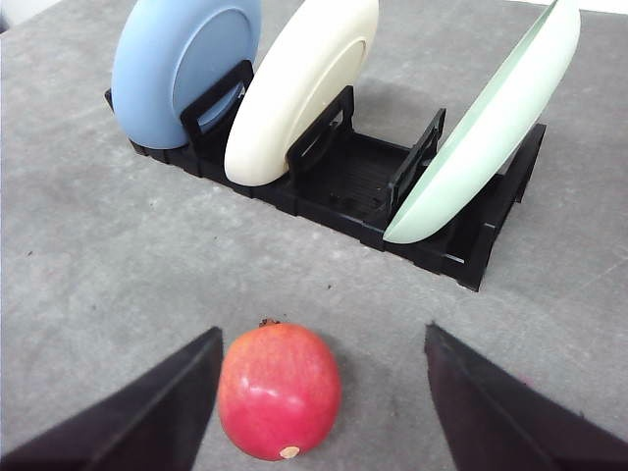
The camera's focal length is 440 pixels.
Please report the distance between the lens and point [353, 50].
A. 35 centimetres
B. 52 centimetres
C. 24 centimetres
=> A. 35 centimetres
closest to cam between point [294, 76] and point [165, 168]?
A. point [294, 76]
B. point [165, 168]
=> A. point [294, 76]
Depth reading at point [7, 428]?
A. 32 centimetres
B. 51 centimetres
=> A. 32 centimetres
How far does point [406, 132] lie from the point of view of this shot?
A. 69 centimetres
B. 48 centimetres
=> B. 48 centimetres
